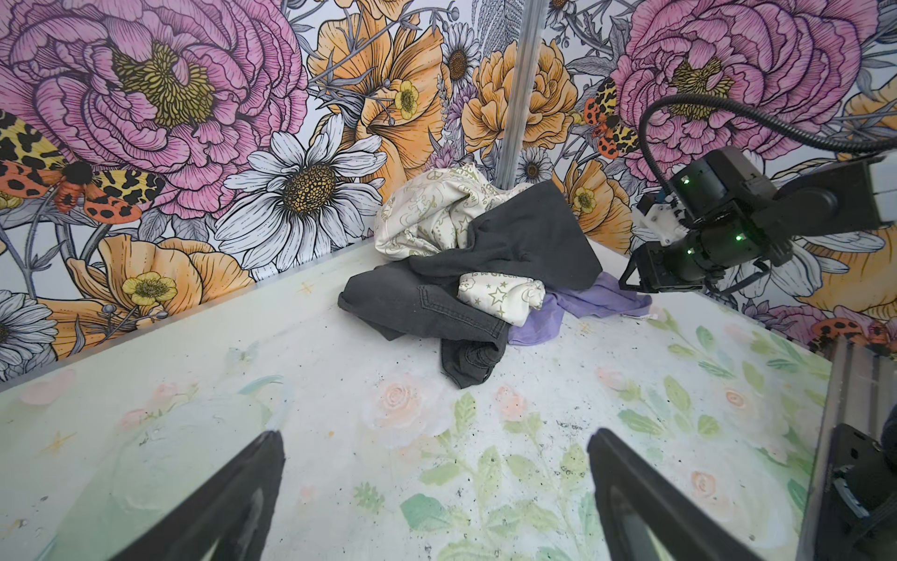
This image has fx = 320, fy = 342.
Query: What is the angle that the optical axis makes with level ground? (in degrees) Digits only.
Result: 40
